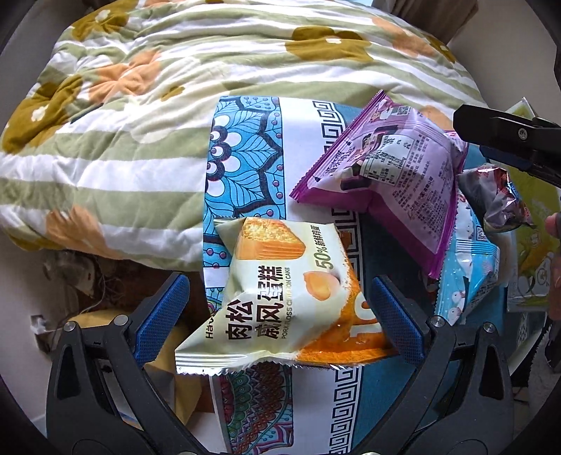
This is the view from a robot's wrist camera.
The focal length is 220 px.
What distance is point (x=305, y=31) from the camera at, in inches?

18.6 in

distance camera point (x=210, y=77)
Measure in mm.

412 mm

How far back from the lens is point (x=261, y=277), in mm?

91 mm

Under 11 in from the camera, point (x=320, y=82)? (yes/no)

no

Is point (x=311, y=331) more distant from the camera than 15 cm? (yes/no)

no

